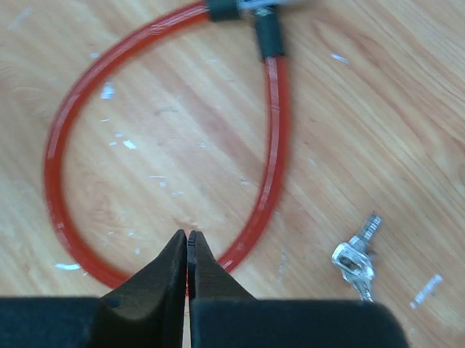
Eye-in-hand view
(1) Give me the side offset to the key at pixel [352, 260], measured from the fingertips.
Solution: 101 millimeters right.
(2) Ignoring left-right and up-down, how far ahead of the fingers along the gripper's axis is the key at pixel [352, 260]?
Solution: 31 millimeters.
